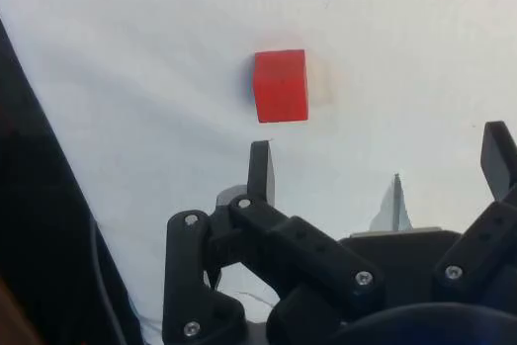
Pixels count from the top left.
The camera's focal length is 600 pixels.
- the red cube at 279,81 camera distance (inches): 21.8
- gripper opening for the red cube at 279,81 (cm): 4.9
